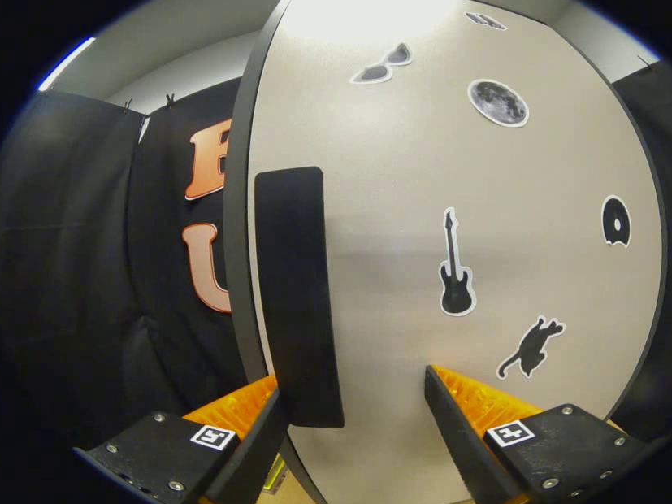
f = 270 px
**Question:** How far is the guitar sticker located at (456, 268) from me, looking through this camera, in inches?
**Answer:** 5.2 in

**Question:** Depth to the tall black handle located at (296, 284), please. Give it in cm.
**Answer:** 10.4 cm

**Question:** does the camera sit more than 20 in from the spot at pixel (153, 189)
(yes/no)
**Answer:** yes

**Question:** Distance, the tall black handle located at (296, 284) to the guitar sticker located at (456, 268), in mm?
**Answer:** 86 mm

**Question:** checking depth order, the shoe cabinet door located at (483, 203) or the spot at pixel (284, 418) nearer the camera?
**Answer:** the spot at pixel (284, 418)

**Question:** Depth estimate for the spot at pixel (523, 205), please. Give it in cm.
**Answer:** 12.6 cm

